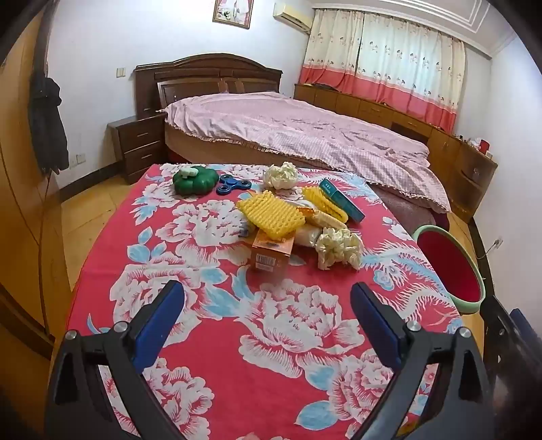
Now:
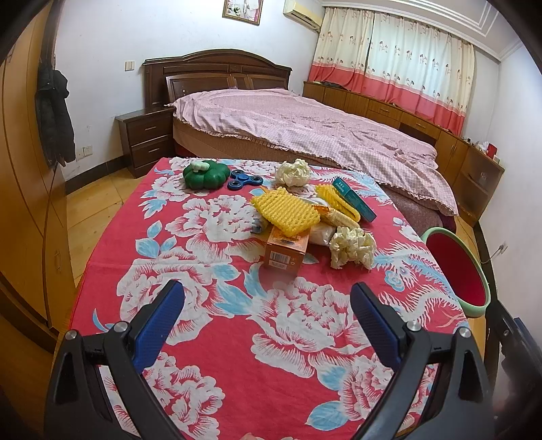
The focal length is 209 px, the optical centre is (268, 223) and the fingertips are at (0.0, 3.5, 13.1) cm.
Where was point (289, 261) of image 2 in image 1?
[275, 264]
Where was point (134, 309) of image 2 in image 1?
[127, 313]
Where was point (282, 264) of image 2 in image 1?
[268, 267]
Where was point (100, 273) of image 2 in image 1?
[94, 280]
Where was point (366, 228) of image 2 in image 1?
[354, 228]
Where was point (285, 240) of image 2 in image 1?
[270, 243]
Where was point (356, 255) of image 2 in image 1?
[343, 255]
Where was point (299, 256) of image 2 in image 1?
[285, 258]
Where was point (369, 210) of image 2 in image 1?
[356, 210]
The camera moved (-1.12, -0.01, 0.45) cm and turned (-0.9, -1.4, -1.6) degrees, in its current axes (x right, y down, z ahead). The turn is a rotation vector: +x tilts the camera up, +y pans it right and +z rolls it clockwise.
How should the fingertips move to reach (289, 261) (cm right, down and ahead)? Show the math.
Same point in image 1: (275, 264)
Lens distortion: small
Without the rotation = (275, 264) rotated by (0.9, 1.4, 1.6) degrees = (279, 261)
Shift in x = 279 - 289 = -10 px
Pixels from centre = 279 - 268 = 11 px
Depth = (focal length * move right - pixels from centre * move ahead) / shift = (209 * (-1.12) - 11 * 0.45) / (-10) = (-234.08 - 4.95) / (-10) = -239.03 / (-10) = 23.9 cm
Right of the camera = (x - centre x) * depth / focal length = (289 - 268) * 23.9 / 209 = 2.4 cm
Down from the camera = (y - centre y) * depth / focal length = (261 - 223) * 23.9 / 209 = 4.3 cm
From the fingertips = (right, down, depth) - fingertips = (2.4, 4.3, 23.9) - (0.0, 3.5, 13.1) = (2.4, 0.8, 10.8) cm
Between the fingers? no
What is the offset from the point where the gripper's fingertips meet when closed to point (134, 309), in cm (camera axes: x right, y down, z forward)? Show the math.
Same point in image 1: (127, 313)
Lens distortion: too large to triangulate
Depth by eye: about 18.0 cm
Right of the camera: about -14.6 cm
Down from the camera: about 9.4 cm
From the fingertips = (right, down, depth) - fingertips = (-14.6, 9.4, 18.0) - (0.0, 3.5, 13.1) = (-14.6, 5.9, 4.9) cm
Between the fingers? no
